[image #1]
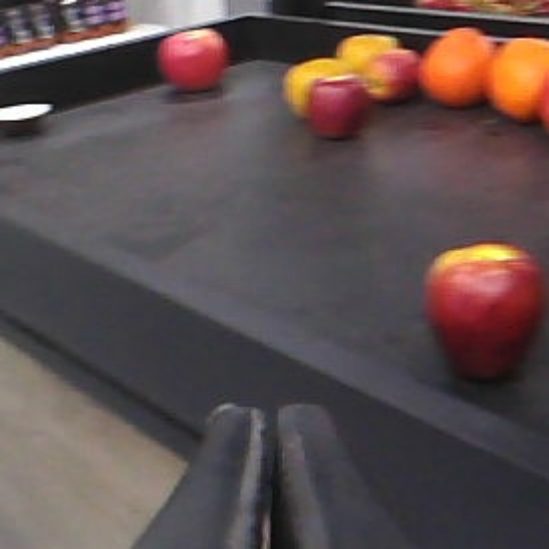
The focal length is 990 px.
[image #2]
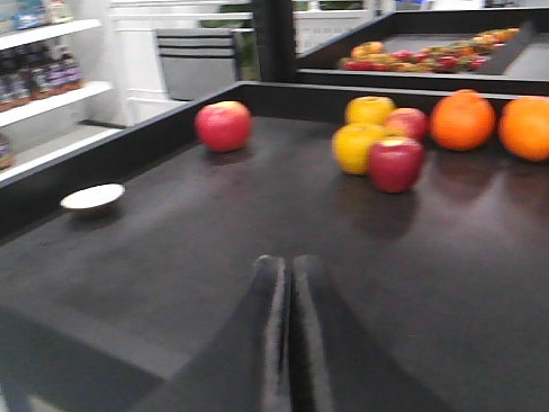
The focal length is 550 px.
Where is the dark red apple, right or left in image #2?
right
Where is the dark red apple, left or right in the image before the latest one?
left
